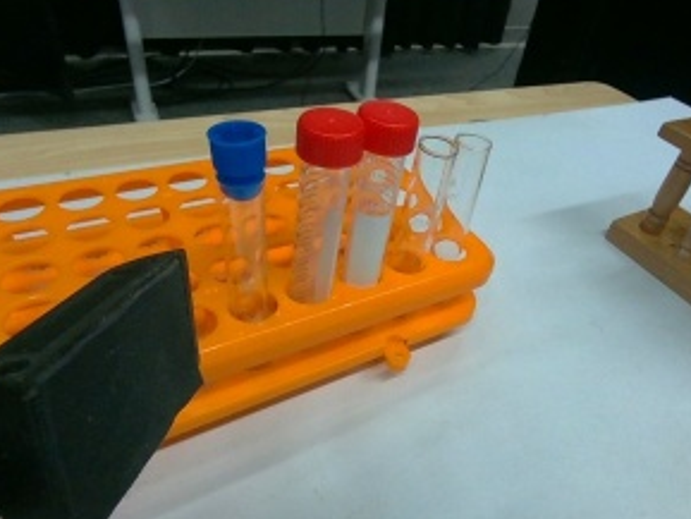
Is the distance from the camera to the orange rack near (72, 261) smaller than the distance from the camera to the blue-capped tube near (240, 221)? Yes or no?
No

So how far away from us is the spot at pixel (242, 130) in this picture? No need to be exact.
154 mm

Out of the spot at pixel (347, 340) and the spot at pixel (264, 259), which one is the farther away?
The spot at pixel (347, 340)

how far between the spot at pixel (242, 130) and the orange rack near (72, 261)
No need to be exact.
99 mm

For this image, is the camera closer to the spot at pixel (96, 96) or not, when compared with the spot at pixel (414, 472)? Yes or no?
No

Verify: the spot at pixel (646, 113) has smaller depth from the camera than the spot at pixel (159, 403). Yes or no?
No

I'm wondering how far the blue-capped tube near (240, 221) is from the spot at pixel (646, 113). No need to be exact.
510 mm

